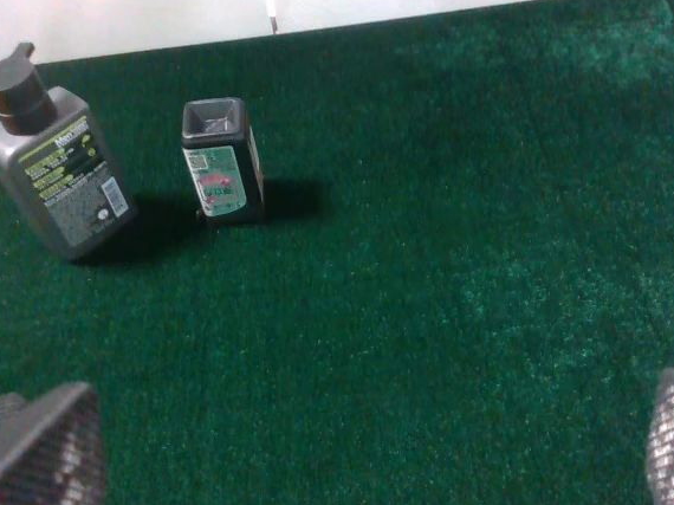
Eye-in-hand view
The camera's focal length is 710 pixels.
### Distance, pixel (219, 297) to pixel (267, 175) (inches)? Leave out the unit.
4.6

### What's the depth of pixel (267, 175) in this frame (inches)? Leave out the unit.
21.3

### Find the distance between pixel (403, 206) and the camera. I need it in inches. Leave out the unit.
19.9

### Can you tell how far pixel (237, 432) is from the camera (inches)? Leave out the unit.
15.9

